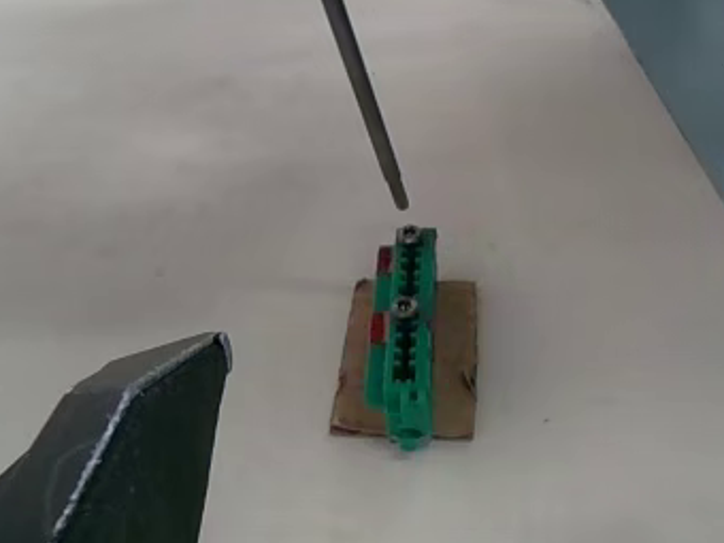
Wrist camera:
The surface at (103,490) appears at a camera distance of 6.9 centimetres.
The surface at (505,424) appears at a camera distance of 15.9 centimetres.
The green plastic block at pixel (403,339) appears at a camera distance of 16.0 centimetres.
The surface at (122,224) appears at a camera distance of 21.1 centimetres.
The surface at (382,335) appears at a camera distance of 16.5 centimetres.
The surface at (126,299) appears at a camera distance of 19.2 centimetres.
